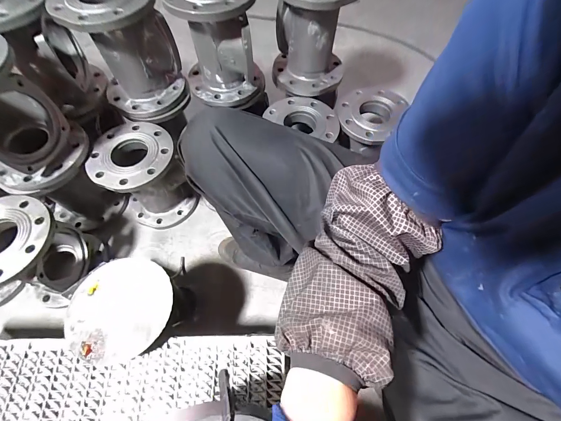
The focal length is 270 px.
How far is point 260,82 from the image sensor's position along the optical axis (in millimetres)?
744

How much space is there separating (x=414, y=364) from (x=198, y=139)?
0.40 m

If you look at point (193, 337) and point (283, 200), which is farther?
point (193, 337)

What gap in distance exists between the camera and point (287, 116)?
2.296 feet

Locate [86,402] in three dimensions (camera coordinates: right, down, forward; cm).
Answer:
(-30.5, 30.2, 42.3)

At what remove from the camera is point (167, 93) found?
2.235 feet

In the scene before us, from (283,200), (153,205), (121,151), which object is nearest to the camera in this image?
(283,200)

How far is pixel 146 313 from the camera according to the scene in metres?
0.44

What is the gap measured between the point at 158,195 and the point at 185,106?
25.7cm

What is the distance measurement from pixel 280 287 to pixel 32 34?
29.25 inches

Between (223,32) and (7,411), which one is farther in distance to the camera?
(223,32)

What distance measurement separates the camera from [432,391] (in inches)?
12.25

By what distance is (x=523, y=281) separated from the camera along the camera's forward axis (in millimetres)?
195

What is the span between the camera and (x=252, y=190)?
37.9 centimetres

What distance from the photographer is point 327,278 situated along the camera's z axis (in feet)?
0.72

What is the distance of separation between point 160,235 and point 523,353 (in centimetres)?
77.0

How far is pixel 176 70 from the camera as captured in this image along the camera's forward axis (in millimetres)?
682

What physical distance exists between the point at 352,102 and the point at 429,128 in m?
0.59

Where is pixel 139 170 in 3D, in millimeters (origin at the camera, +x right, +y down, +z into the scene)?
(-315, -89, 600)

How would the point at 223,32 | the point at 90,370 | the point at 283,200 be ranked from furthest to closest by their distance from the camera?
1. the point at 223,32
2. the point at 90,370
3. the point at 283,200

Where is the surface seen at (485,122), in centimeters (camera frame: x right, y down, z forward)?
(11.7, -5.1, 15.4)

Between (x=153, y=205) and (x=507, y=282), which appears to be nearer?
(x=507, y=282)

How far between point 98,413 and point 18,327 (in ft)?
1.37
